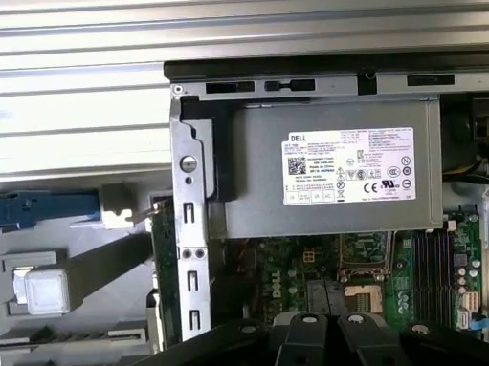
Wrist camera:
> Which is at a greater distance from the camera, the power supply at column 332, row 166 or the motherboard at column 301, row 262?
the motherboard
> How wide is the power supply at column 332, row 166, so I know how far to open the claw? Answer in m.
around 0.078m
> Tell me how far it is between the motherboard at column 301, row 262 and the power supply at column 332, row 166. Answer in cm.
around 16.9cm
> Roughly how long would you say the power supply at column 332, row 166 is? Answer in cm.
around 12.1cm
